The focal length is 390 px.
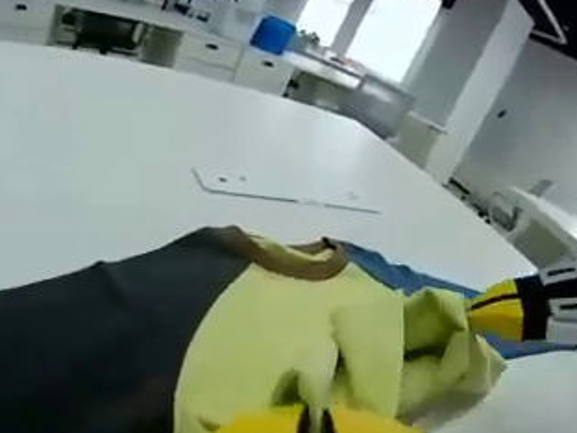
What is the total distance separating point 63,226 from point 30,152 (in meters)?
0.138

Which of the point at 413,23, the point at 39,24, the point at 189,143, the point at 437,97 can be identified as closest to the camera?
the point at 189,143

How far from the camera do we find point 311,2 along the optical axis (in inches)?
271.64

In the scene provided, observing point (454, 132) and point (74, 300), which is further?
point (454, 132)

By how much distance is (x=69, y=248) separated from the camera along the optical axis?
0.873 feet

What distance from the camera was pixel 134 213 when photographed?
0.340 meters

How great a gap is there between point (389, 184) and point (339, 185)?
184mm

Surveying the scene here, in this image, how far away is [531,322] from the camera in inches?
9.28

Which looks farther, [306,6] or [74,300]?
[306,6]

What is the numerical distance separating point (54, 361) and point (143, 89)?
23.95 inches

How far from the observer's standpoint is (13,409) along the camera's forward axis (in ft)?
0.468

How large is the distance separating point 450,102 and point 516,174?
4.817 feet

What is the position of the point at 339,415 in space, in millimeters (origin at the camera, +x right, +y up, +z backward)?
(14, -55, -98)

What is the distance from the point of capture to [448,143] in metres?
4.400

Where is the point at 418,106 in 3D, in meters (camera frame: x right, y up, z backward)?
(1.589, 1.381, -4.515)

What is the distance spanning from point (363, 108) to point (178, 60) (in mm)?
1396

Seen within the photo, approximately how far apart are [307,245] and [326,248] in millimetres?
22

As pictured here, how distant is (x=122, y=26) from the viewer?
2.700 metres

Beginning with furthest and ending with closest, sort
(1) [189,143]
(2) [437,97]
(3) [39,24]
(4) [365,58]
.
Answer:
(4) [365,58]
(2) [437,97]
(3) [39,24]
(1) [189,143]

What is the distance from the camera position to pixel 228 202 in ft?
1.420

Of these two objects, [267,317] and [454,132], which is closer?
[267,317]

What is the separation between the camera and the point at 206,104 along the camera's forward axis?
0.734 m

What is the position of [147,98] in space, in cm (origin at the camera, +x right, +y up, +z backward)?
(-24.8, 20.7, -63.1)
